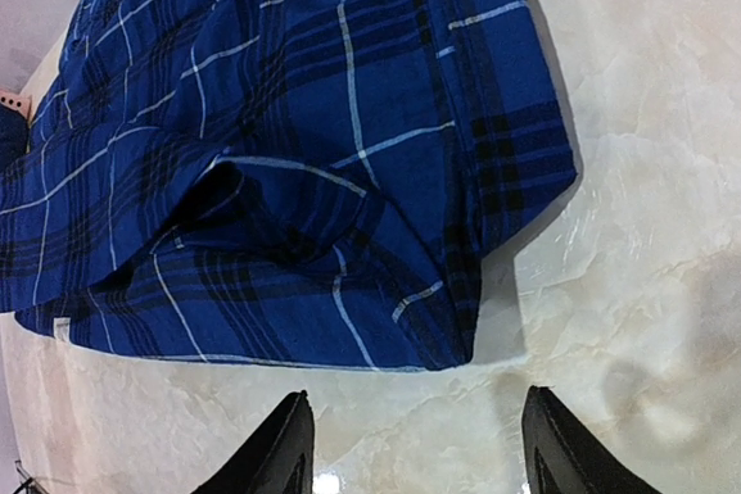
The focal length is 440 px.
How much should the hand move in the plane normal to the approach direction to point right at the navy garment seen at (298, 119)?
You'd move 0.056 m to the left and 0.031 m up.
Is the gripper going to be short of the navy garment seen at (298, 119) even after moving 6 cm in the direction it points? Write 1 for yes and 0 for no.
1
